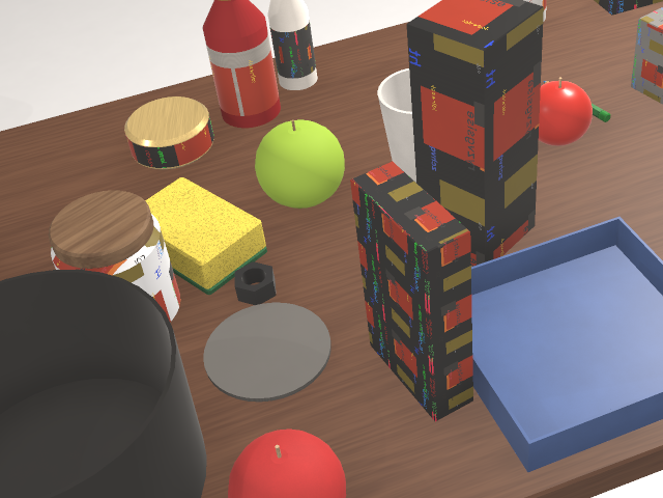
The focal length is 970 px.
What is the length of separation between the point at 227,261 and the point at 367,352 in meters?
0.150

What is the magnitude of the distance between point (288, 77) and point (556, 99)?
29.9 centimetres

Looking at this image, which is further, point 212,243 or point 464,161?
point 212,243

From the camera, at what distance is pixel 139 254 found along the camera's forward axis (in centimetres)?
73.9

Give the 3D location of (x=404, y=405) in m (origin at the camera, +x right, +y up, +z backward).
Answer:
(0.054, -0.115, -0.710)

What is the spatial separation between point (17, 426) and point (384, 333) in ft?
0.935

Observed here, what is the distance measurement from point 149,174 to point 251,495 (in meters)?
0.447

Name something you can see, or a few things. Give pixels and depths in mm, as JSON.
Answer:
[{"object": "coaster", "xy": [267, 352], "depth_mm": 759}, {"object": "sponge", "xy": [205, 234], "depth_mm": 822}, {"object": "box", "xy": [415, 287], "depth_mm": 622}]

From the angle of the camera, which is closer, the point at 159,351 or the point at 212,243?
the point at 159,351

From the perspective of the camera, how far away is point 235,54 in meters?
0.943

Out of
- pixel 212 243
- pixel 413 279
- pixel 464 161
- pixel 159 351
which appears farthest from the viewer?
pixel 212 243

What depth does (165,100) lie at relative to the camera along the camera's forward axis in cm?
99.2

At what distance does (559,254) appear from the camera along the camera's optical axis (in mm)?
789

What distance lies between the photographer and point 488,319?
2.494ft

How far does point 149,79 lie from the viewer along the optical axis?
2299 mm

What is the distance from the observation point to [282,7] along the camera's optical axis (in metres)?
0.985

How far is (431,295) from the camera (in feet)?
2.005

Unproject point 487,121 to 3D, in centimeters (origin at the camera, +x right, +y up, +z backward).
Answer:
(11.4, 9.3, -70.6)
